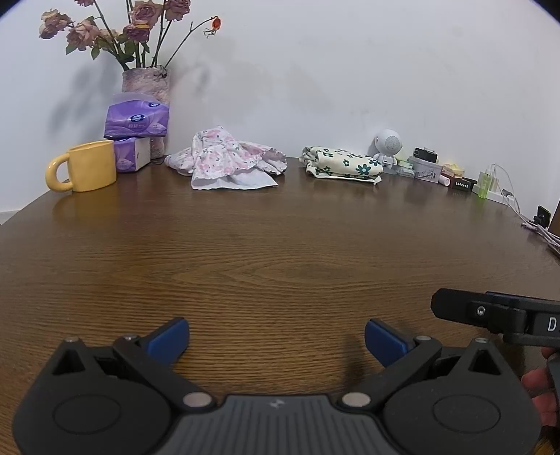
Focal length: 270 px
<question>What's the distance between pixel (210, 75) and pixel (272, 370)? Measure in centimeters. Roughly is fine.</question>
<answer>Approx. 75 cm</answer>
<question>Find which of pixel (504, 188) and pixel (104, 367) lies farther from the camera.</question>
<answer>Pixel (504, 188)</answer>
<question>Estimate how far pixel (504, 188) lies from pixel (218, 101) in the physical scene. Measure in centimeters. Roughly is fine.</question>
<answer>Approx. 108 cm</answer>
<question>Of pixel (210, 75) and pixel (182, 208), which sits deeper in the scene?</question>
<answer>Pixel (210, 75)</answer>
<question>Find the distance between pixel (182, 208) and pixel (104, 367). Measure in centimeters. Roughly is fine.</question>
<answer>Approx. 28 cm</answer>
